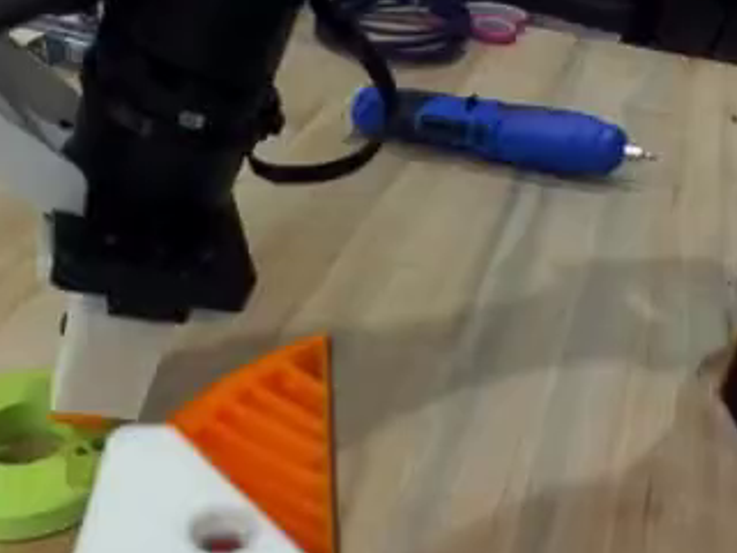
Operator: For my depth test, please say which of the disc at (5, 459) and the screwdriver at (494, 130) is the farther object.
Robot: The screwdriver.
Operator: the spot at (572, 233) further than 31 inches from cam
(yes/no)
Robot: No.
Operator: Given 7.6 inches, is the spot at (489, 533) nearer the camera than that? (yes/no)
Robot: No.
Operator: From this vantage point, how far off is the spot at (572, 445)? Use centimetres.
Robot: About 40.4 centimetres.
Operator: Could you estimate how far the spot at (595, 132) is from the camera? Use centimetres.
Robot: About 61.7 centimetres.
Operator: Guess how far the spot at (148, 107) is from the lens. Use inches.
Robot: About 9.7 inches.
